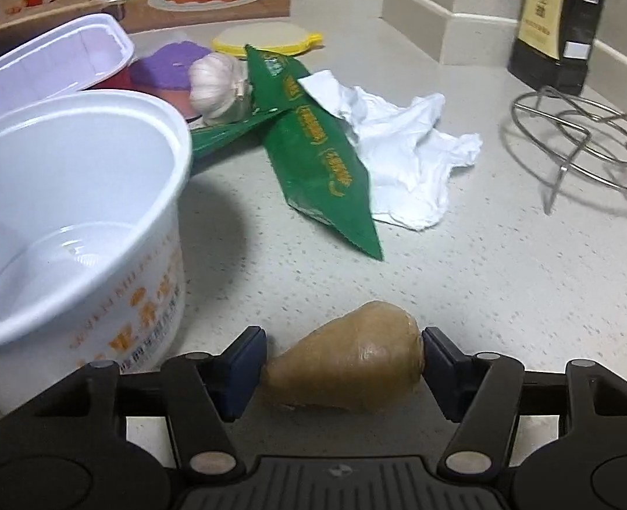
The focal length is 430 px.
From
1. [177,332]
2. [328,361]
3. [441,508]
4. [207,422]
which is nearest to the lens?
[441,508]

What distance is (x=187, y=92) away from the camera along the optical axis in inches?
11.45

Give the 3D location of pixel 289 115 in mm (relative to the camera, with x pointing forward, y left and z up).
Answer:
(262, 15, 87)

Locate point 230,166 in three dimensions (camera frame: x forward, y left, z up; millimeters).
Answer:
(267, 53, 56)

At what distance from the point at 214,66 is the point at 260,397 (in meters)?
0.22

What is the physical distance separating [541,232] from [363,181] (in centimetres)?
11.3

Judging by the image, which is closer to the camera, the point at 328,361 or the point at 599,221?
the point at 328,361

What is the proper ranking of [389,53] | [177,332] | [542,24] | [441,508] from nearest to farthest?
[441,508] → [177,332] → [542,24] → [389,53]

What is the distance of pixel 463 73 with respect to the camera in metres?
0.40

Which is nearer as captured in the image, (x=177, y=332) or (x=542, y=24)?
(x=177, y=332)

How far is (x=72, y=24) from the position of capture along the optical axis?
265 millimetres

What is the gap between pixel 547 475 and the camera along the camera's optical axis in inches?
1.97

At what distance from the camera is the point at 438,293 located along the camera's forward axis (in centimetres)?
19.7

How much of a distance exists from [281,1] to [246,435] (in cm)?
54.8

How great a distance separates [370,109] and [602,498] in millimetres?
293

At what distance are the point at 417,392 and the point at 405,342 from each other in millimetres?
47

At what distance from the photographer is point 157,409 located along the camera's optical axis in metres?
0.09

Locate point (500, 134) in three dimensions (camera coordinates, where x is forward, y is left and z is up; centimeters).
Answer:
(31.2, -14.8, 9.5)

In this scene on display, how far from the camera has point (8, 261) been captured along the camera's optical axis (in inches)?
7.69

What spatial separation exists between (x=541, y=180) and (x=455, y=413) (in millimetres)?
228

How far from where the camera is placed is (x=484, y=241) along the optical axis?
0.22 metres

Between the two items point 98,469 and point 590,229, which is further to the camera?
point 590,229

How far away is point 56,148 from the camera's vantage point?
0.18m
